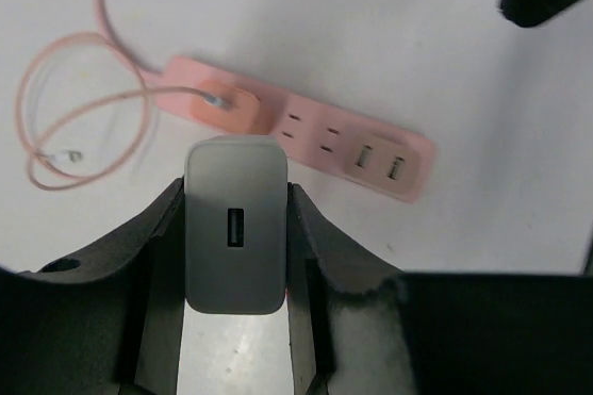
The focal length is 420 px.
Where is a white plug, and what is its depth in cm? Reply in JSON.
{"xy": [235, 227], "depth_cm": 12.7}
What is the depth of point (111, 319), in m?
0.06
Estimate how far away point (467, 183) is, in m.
0.28
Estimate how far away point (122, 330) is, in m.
0.07
